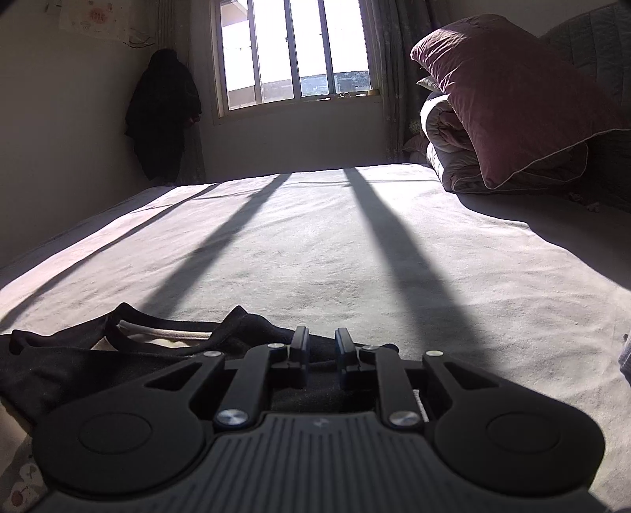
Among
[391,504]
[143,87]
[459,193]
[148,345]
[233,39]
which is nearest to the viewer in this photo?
[391,504]

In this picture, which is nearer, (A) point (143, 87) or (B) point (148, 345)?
(B) point (148, 345)

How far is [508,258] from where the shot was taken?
0.319 m

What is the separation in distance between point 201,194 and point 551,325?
122.9cm

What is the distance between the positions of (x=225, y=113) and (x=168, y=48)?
91.9 cm

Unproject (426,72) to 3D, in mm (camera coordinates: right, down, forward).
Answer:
(807, -1420, 1767)

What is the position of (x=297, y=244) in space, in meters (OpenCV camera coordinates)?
(-0.033, -0.026, 0.448)

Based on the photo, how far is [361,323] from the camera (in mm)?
251

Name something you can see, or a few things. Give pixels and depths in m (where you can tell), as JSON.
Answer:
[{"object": "window", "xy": [296, 51]}, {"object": "bed sheet", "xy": [335, 257], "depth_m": 0.388}, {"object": "maroon pillow", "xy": [513, 95], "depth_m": 0.445}, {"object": "dark coat", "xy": [162, 115], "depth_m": 1.862}]

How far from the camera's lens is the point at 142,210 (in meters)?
1.016

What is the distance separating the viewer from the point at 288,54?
2085 mm

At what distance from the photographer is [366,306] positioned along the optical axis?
0.276 m

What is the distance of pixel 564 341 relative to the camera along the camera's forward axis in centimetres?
17.4

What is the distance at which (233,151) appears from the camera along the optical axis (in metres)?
2.355

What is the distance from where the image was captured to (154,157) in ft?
6.392

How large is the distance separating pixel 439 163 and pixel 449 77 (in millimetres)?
271

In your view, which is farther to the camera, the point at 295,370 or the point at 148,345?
the point at 148,345

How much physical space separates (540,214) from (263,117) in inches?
89.85
